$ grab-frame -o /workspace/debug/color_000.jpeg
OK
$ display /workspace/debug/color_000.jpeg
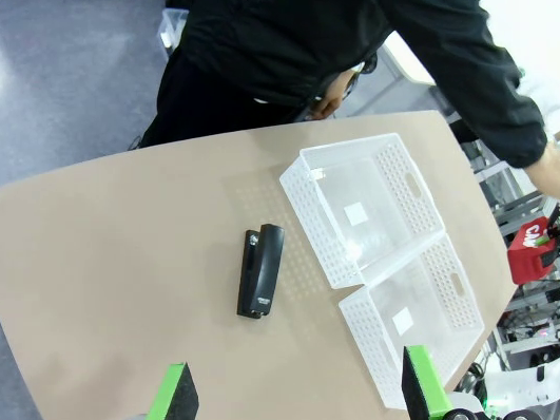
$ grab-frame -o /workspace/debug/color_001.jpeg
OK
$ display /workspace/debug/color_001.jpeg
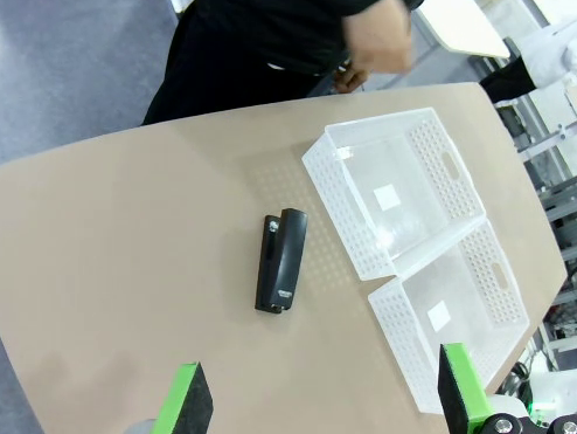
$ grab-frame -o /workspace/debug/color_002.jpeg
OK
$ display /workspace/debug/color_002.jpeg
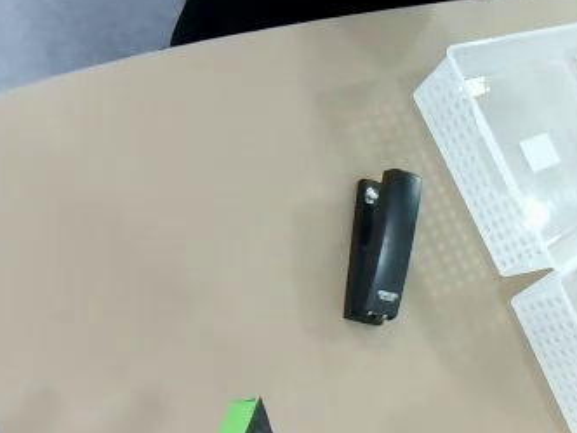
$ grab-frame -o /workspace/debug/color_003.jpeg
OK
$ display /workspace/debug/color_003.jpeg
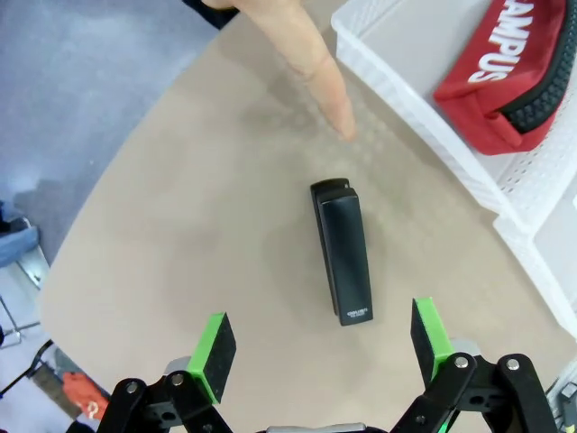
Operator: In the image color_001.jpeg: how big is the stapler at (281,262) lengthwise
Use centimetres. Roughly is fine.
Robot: close to 12 centimeters
